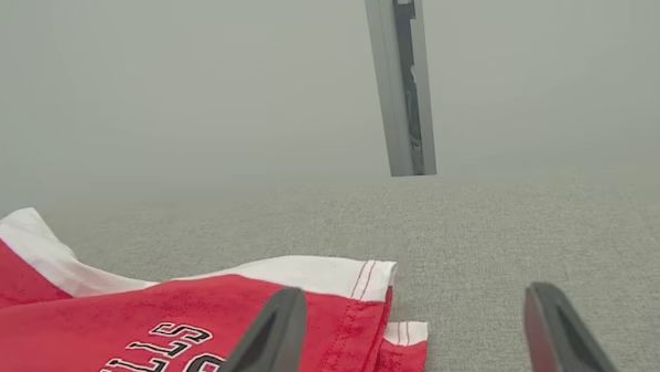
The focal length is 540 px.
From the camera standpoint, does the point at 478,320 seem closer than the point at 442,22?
Yes

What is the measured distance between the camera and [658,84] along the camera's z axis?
2.225 feet

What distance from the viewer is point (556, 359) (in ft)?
0.255

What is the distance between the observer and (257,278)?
0.273 metres

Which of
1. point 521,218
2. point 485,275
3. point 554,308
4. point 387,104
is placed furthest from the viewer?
point 387,104

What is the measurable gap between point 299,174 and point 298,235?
0.452m

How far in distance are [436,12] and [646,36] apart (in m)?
0.267

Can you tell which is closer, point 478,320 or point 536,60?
point 478,320

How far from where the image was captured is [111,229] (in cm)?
48.6

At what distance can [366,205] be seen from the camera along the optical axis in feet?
1.447

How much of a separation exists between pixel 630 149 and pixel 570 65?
0.148 m

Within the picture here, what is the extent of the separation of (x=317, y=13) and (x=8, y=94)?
498 millimetres

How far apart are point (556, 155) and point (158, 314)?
2.092ft

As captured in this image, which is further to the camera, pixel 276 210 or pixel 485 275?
pixel 276 210

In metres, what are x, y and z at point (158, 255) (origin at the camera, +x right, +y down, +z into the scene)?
(-0.124, 0.052, 0.414)

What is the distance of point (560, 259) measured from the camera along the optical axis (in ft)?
1.024

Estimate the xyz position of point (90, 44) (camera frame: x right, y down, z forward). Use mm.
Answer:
(-331, -194, 844)

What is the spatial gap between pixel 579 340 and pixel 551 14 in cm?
69.2

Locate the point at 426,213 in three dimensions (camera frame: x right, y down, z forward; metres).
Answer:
(0.073, 0.021, 0.407)

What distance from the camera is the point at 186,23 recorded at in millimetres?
802

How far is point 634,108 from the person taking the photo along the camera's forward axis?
697mm

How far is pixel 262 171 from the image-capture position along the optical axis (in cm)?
85.9

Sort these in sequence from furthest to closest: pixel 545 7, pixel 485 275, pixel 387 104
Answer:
pixel 387 104 > pixel 545 7 > pixel 485 275
